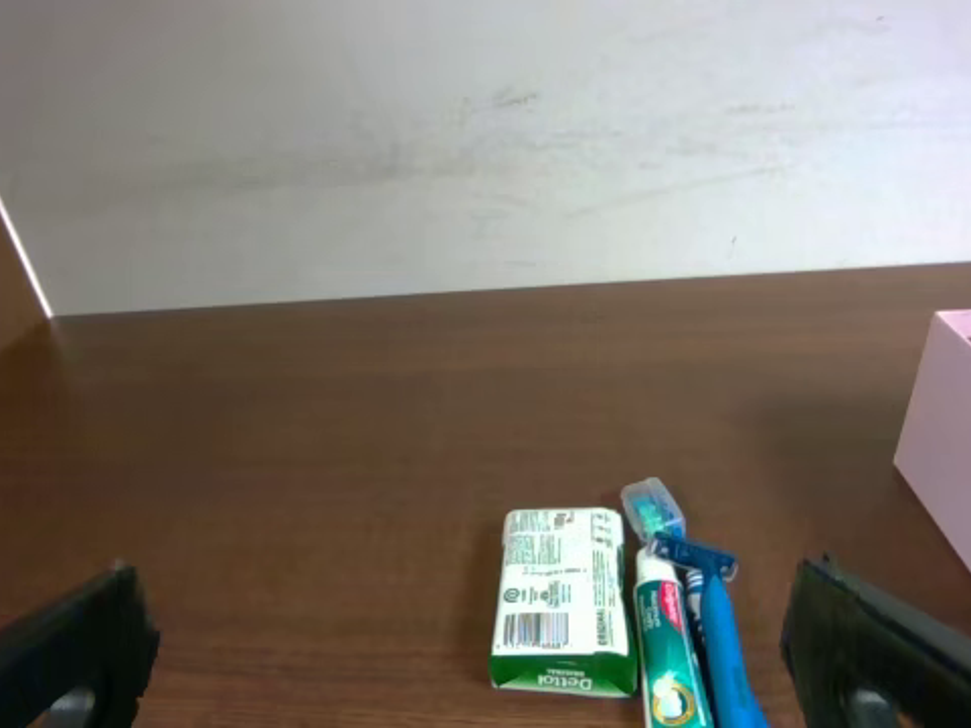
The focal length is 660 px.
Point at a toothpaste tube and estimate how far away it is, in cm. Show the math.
Pixel: (680, 680)
Opposite edges: (641, 642), (691, 637)
Apparent size = √((691 - 641)² + (642 - 637)²) = 50 px
Physical size ≈ 2.0 cm
Distance from the camera = focal length · physical size / apparent size = 660 · 2.0 / 50 = 26.4 cm
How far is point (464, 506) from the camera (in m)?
0.370
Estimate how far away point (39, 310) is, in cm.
68.2
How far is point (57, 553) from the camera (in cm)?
37.3
